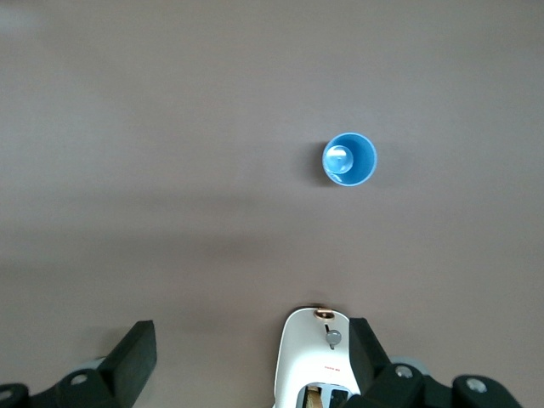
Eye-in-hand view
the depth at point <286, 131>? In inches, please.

24.1 in.

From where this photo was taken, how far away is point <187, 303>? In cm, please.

66.6 cm.

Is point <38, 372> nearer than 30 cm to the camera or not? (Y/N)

N.

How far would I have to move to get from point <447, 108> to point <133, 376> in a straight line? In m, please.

0.643 m.

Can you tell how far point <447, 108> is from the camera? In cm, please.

59.4 cm.

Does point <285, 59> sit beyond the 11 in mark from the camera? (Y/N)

Y.

